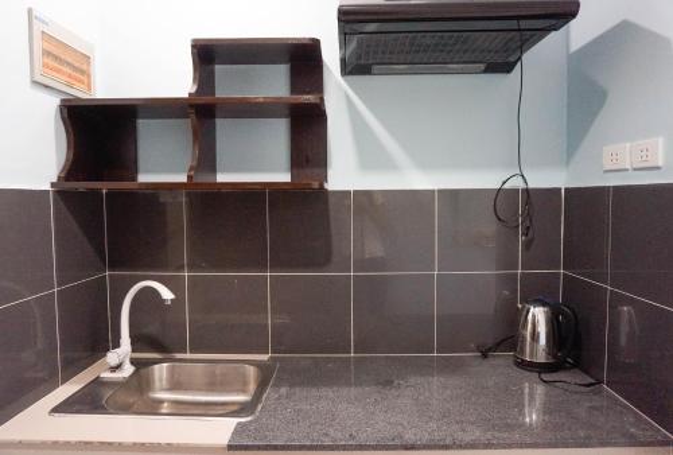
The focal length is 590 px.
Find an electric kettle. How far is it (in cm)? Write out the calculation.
Location: (544, 335)
Opposite edges: (536, 370), (552, 302)
Size in the image = √((552 - 536)² + (370 - 302)²) = 70 px
True size ≈ 21.8 cm
Depth = focal length × true size / size in the image = 590 × 21.8 / 70 = 183.7 cm
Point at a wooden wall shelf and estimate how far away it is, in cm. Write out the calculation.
Location: (120, 116)
Opposite edges: (66, 151), (322, 92)
Size in the image = √((322 - 66)² + (151 - 92)²) = 263 px
True size ≈ 83.4 cm
Depth = focal length × true size / size in the image = 590 × 83.4 / 263 = 187.1 cm
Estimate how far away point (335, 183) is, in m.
1.967
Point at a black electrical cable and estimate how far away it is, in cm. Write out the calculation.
Location: (525, 203)
Opposite edges: (520, 23), (522, 236)
Size in the image = √((522 - 520)² + (236 - 23)²) = 213 px
True size ≈ 71.0 cm
Depth = focal length × true size / size in the image = 590 × 71.0 / 213 = 196.7 cm
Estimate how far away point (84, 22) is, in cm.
185.2
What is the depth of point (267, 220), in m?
1.963
